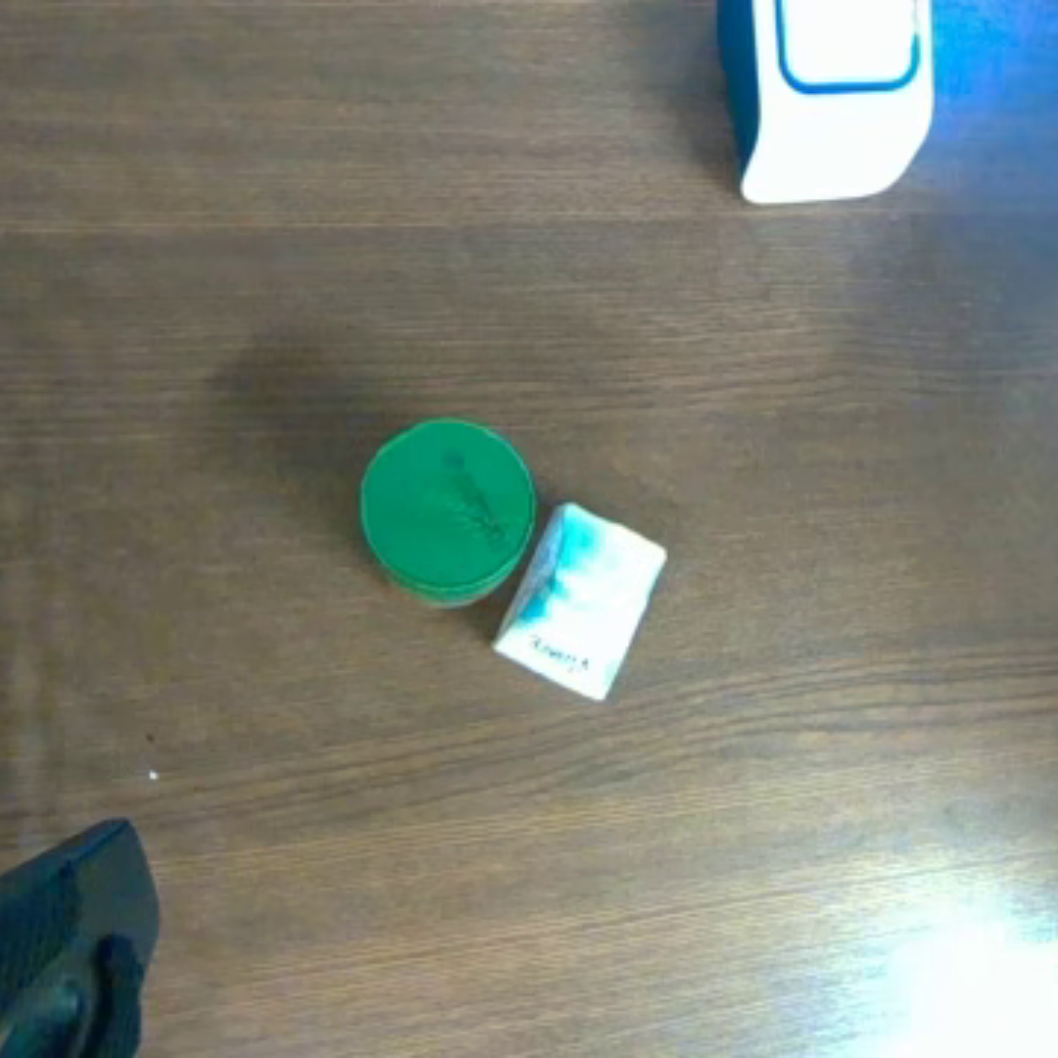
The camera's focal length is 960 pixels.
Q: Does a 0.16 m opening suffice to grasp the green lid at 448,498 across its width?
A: Yes.
